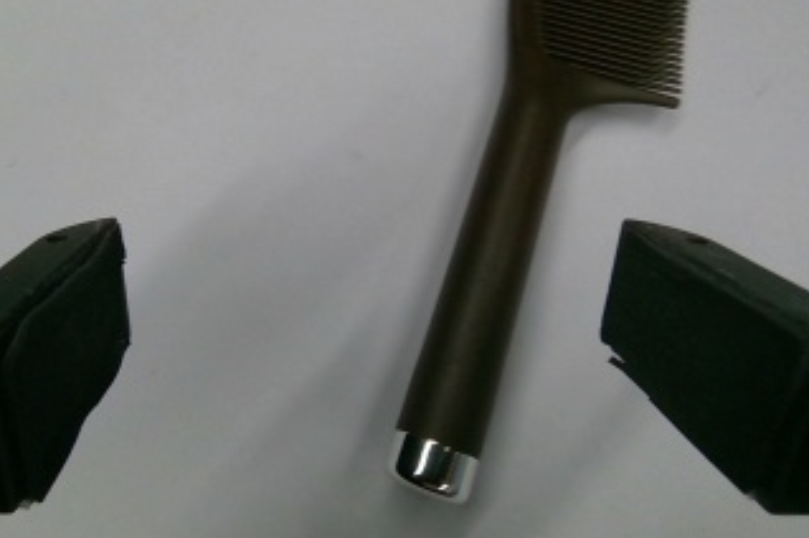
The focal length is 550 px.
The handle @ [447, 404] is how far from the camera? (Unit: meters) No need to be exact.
0.12
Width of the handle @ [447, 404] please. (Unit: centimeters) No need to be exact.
2
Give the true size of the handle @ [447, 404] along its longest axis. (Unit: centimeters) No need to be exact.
10
